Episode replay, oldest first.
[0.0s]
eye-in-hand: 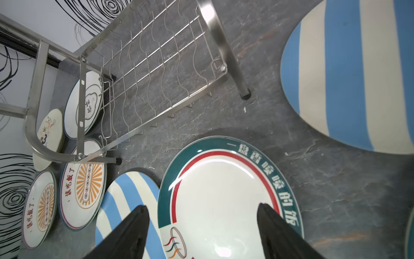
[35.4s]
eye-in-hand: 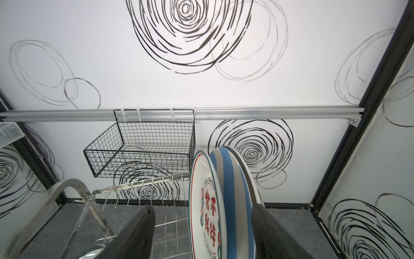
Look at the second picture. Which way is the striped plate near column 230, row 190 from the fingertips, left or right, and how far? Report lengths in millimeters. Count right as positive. +42
